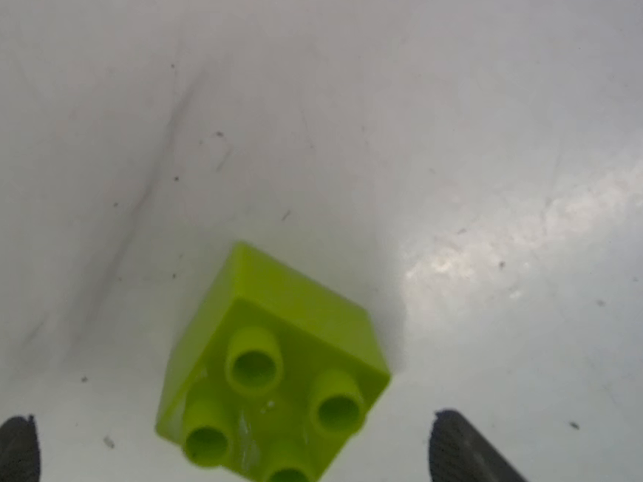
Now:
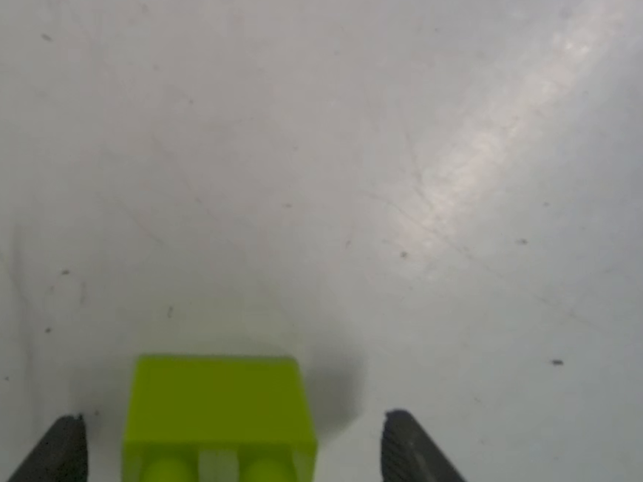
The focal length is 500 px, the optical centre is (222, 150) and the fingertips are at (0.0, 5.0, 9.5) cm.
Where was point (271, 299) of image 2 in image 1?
[374, 248]
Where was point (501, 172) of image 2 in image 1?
[613, 232]
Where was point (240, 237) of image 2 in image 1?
[378, 179]
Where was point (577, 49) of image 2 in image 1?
out of view
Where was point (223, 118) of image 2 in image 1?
[420, 68]
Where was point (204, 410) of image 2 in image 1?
[300, 306]
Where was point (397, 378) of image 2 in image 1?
[441, 372]
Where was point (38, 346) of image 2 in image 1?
[159, 189]
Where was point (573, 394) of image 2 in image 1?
[573, 461]
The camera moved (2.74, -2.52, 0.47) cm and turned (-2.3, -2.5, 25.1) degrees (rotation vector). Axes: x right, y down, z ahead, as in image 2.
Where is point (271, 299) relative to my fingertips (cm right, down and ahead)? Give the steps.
Match in image 1: (374, 248)
Lens distortion: small
Corrected for the turn = (374, 248) rotated by (2.3, 2.5, -25.1) degrees = (420, 150)
Parallax in x = 420 - 271 = 149 px
Pixels from centre = 420 - 222 = 198 px
Depth = (focal length · move right - pixels from centre · move ahead) / parallax = (500 · 2.74 - 198 · 0.47) / 149 = (1370 - 93.06) / 149 = 1276.94 / 149 = 8.6 cm
Right of the camera ≈ 0.8 cm
Down from the camera ≈ 2.4 cm
From the fingertips = (right, down, depth) - fingertips = (0.8, 2.4, 8.6) - (0.0, 5.0, 9.5) = (0.8, -2.6, -0.9) cm
Between the fingers? no
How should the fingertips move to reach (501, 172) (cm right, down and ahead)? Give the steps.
Match in image 1: (613, 232)
Lens distortion: small
Corrected for the turn = (613, 232) rotated by (2.3, 2.5, -25.1) degrees = (643, 30)
Parallax in x = 643 - 501 = 142 px
Pixels from centre = 643 - 222 = 421 px
Depth = (focal length · move right - pixels from centre · move ahead) / parallax = (500 · 2.74 - 421 · 0.47) / 142 = (1370 - 197.87) / 142 = 1172.13 / 142 = 8.3 cm
Right of the camera = (x - centre x) · depth / focal length = (501 - 222) · 8.3 / 500 = 4.6 cm
Down from the camera = (y - centre y) · depth / focal length = (172 - 150) · 8.3 / 500 = 0.4 cm
From the fingertips = (right, down, depth) - fingertips = (4.6, 0.4, 8.3) - (0.0, 5.0, 9.5) = (4.6, -4.6, -1.2) cm
Between the fingers? no
